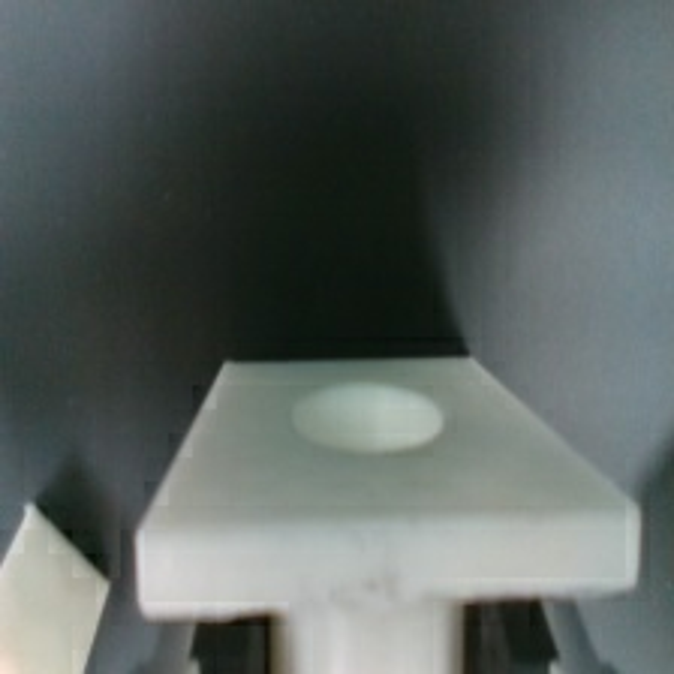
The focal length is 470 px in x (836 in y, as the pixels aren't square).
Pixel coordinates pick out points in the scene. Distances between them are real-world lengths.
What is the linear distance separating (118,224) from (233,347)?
0.027m

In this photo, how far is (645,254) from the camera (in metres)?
0.106

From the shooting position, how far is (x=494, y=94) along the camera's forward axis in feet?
0.315

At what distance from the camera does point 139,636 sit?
120 millimetres

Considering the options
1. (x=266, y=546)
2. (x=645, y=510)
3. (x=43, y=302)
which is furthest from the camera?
(x=645, y=510)

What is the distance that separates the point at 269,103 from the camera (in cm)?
9.3

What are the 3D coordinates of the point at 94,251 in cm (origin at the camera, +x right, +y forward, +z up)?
(-5.0, 9.8, 0.9)

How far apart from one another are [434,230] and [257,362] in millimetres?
42

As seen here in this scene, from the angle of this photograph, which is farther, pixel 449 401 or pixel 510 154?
pixel 510 154

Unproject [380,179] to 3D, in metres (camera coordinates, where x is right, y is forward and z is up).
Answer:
(0.008, 0.098, 0.018)

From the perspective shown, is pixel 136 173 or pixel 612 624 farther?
pixel 612 624

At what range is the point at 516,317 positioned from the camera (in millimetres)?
107

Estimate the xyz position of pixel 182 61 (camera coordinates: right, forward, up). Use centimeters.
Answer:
(-3.0, 9.1, 2.9)

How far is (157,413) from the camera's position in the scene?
0.107 m

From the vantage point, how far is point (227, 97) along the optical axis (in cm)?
9.3

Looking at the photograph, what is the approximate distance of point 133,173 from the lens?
95 mm

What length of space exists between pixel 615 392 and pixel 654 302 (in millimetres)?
14

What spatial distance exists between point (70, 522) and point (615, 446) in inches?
5.14

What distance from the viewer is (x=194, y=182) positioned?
9.6 centimetres

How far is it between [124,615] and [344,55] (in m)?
0.092

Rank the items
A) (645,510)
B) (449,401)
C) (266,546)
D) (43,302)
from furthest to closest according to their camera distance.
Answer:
(645,510)
(43,302)
(449,401)
(266,546)

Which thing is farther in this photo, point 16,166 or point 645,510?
point 645,510

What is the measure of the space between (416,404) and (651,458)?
7.8 cm
